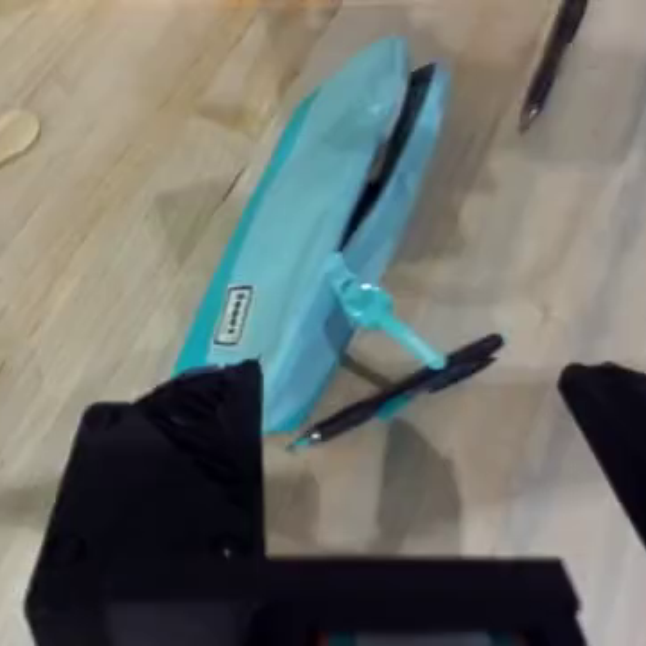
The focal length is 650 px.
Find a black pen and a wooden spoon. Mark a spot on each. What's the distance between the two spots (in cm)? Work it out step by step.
Black pen: pixel (472, 357), depth ≈ 38.3 cm
Wooden spoon: pixel (13, 133), depth ≈ 39.2 cm
Gap in the image plane ≈ 30.4 cm
Depth gap = 39.2 - 38.3 = 0.9 cm
Total distance = √(gap in the image plane² + depth gap²) = √(30.4² + 0.9²) = 30.4 cm
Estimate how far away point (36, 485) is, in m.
0.34
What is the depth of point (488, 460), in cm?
37.5
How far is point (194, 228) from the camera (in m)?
0.39
